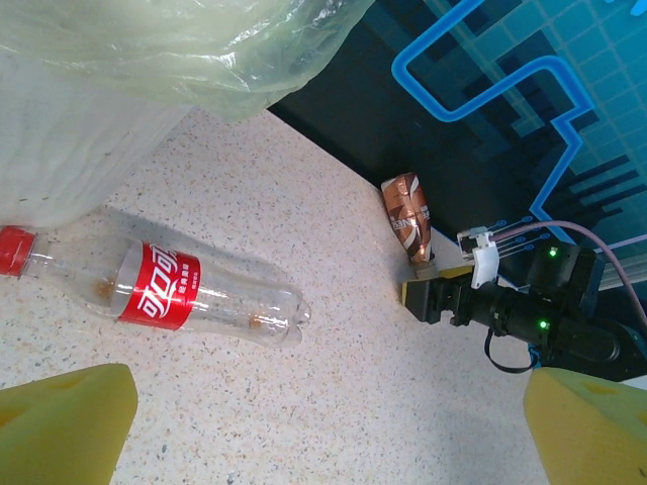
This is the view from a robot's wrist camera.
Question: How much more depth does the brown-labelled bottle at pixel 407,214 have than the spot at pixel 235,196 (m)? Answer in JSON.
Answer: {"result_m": 0.154}

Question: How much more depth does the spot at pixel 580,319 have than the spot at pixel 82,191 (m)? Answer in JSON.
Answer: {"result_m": 0.173}

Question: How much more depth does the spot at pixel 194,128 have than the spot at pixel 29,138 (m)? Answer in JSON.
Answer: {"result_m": 0.261}

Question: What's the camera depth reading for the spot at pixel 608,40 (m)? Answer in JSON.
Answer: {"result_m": 0.427}

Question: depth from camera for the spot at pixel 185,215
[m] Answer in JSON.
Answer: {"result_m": 0.382}

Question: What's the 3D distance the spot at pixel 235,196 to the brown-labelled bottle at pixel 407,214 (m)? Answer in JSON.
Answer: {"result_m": 0.271}

